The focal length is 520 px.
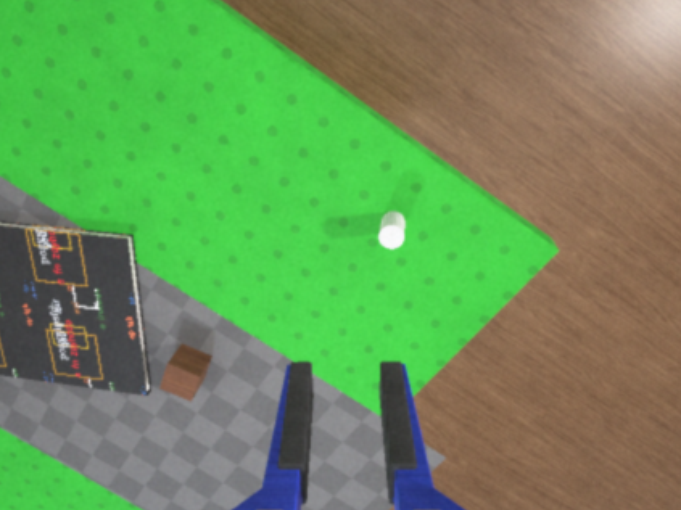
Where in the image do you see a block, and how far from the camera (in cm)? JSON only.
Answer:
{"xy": [185, 372], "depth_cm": 44.8}

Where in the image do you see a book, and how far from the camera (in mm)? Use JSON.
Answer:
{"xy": [33, 303], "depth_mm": 466}

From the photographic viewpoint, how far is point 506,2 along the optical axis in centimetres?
109.6

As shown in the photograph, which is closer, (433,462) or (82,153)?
(82,153)

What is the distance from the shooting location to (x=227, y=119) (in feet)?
1.257

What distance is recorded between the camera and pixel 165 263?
44.2cm

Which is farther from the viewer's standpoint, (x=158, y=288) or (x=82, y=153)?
(x=158, y=288)

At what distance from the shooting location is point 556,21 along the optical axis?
1099 mm

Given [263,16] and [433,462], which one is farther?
[263,16]

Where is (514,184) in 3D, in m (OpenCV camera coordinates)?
(0.421, -0.172, 1.253)

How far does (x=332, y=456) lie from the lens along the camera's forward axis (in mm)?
506

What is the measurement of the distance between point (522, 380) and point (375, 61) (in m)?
0.957

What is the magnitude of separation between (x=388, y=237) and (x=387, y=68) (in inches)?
36.01

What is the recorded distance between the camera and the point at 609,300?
134.4cm

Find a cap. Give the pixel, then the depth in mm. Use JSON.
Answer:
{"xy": [392, 230], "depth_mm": 369}

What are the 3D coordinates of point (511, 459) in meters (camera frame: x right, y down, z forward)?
(0.519, 0.622, 1.598)

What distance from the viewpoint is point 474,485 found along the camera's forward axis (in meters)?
1.660

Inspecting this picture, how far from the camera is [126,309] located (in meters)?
0.455

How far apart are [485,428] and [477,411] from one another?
0.229 ft

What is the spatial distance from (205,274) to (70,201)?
0.420ft
